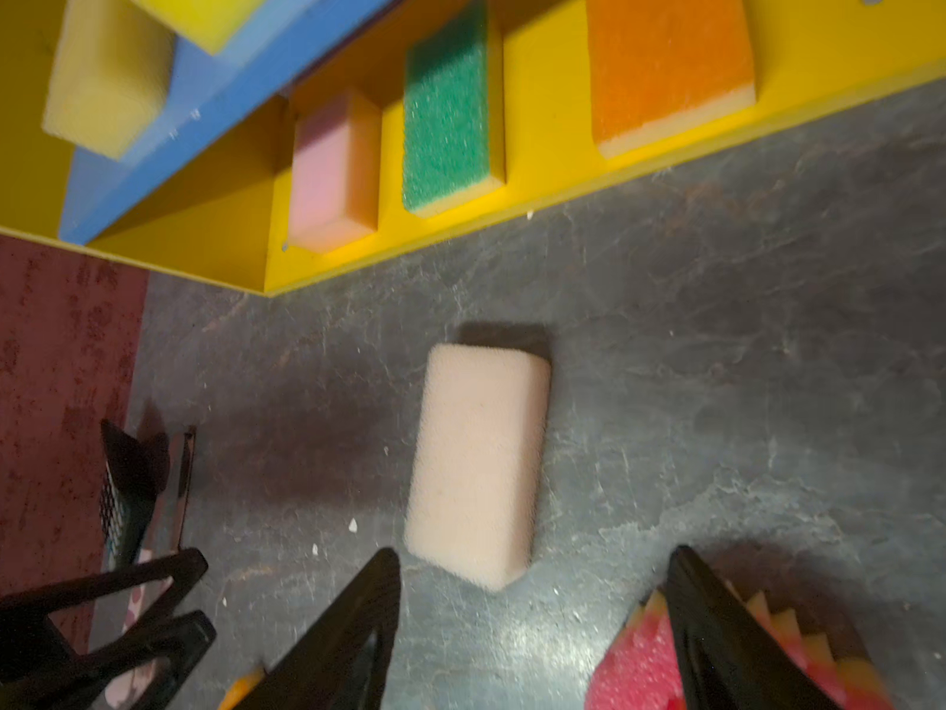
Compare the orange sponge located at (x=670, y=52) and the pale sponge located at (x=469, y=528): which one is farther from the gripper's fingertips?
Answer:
The orange sponge.
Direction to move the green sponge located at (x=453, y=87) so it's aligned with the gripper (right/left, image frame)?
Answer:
Right.
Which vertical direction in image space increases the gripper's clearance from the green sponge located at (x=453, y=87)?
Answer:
Down.
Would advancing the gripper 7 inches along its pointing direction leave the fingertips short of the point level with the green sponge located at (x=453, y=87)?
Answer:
Yes.
